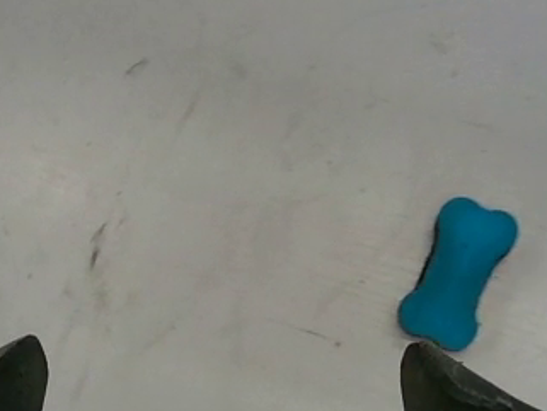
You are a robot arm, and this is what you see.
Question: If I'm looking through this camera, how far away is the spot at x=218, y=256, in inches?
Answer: Around 14.6 inches.

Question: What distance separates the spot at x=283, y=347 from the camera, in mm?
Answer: Around 352 millimetres.

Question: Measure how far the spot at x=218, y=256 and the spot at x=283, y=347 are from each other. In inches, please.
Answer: The distance is about 2.4 inches.

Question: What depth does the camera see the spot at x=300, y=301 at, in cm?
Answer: Approximately 35.7 centimetres.

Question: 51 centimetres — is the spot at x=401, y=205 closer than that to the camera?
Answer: yes

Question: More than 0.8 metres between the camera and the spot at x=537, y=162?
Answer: no

